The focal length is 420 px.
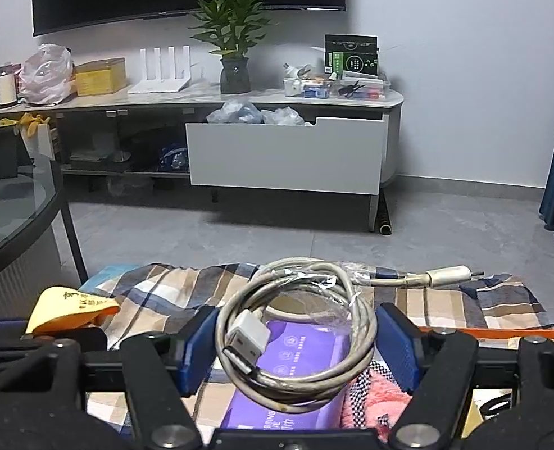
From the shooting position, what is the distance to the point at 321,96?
1.328m

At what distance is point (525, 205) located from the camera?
5.396 ft

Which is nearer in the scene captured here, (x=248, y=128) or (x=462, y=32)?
(x=248, y=128)

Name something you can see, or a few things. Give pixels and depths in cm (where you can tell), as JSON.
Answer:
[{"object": "coiled white USB cable", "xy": [299, 326]}, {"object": "purple box", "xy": [302, 355], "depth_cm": 29.4}, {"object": "orange-rimmed tray", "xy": [518, 333]}, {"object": "TV stand", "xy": [237, 135], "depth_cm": 127.1}]

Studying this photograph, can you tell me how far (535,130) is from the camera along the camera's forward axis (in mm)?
1530

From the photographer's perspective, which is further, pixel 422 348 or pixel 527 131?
pixel 527 131

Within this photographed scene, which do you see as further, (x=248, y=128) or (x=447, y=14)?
(x=447, y=14)

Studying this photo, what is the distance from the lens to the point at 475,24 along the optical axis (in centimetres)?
138.1

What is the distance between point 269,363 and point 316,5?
57.73 inches

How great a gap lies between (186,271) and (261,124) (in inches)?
31.03

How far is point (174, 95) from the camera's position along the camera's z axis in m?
1.461

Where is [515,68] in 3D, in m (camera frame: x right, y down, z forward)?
(0.981, -0.643, 1.426)

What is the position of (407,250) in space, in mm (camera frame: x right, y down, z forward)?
(439, 89, 1360)

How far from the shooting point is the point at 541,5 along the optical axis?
49.76 inches

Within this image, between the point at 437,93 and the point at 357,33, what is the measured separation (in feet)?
1.357

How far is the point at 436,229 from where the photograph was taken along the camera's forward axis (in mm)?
1490

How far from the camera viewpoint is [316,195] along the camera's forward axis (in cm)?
174.9

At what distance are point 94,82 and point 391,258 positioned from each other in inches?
53.94
